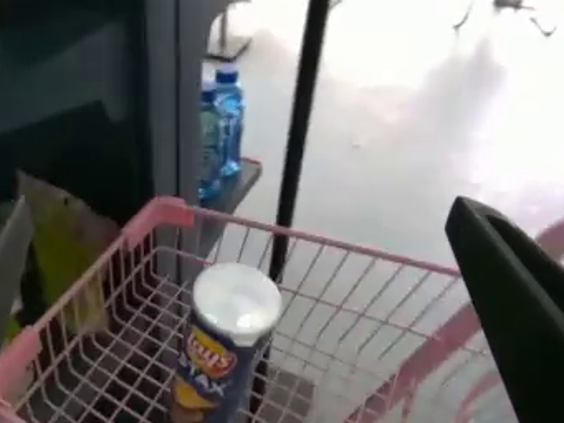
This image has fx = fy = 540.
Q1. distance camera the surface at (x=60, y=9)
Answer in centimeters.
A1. 47 centimeters

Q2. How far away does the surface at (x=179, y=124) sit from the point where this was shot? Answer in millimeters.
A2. 596 millimeters

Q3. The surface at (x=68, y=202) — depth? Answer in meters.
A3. 0.60 meters

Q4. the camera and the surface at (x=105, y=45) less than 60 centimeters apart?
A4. yes

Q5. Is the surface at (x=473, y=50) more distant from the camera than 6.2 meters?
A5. no

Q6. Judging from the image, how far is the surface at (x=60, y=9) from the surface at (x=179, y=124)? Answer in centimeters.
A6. 17 centimeters

